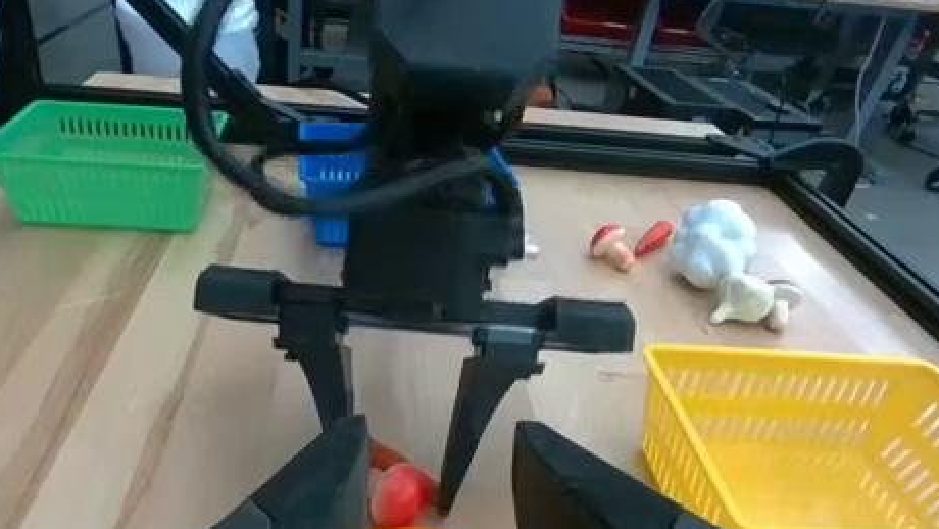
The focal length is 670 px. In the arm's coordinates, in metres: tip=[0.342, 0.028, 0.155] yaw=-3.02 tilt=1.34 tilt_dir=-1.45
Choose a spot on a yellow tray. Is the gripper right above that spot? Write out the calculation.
Yellow tray: pixel (833, 452)
Going straight down, the gripper lands: below the picture
Gap right in the picture ~ 0.228 m
Gap up in the picture ~ 0.172 m
Picture right, in the arm's axes = (cos(yaw), sin(yaw)) = (cos(-3.02), sin(-3.02)) = (-0.993, -0.121)
Picture up, in the arm's axes = (-sin(yaw), cos(yaw)) = (0.121, -0.993)
Move = gap right * picture right + gap up * picture up = 0.228 * (-0.993, -0.121) + 0.172 * (0.121, -0.993) = (-0.206, -0.198) m
New position = tip + move = (0.342, 0.028) + (-0.206, -0.198) = (0.136, -0.170) m
Distance to move = sqrt((-0.206)**2 + (-0.198)**2) = 0.286 m
Lined up (within 0.02 m)? 0.286 >= 0.02, so no
